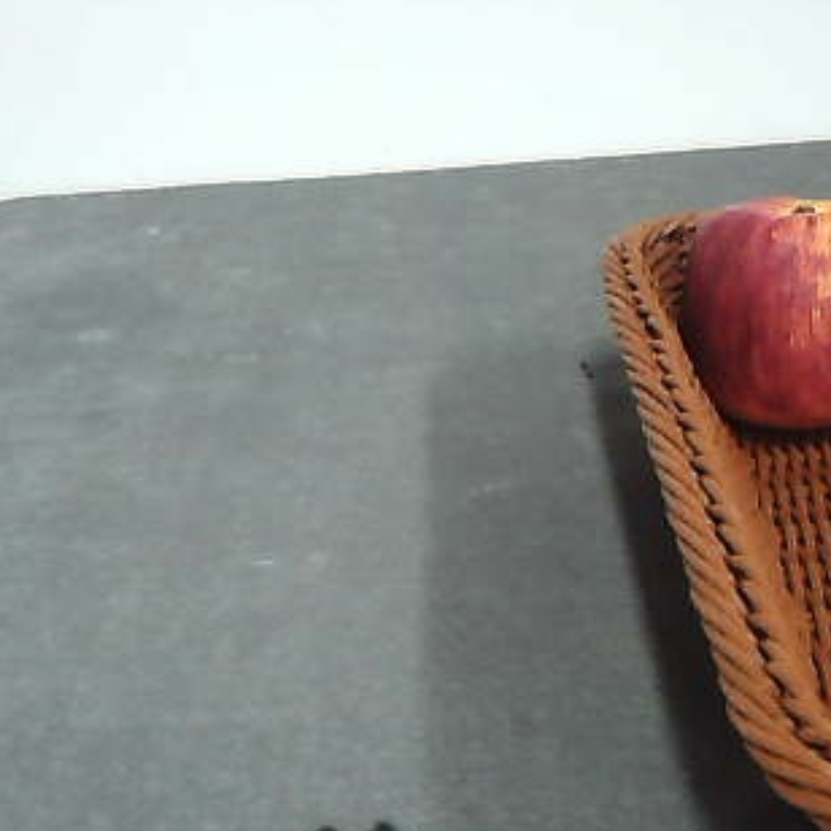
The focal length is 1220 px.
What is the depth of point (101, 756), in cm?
30.9
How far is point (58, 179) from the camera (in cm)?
70.6
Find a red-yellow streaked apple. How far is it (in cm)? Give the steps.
Position in the image: (802, 284)
Endpoints: (799, 198), (799, 427)
Span in the image = 427 - 198 = 229 px
True span ≈ 6.8 cm
Distance from the camera = focal length · true span / span in the image = 1220 · 6.8 / 229 = 36.2 cm
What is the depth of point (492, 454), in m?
0.422
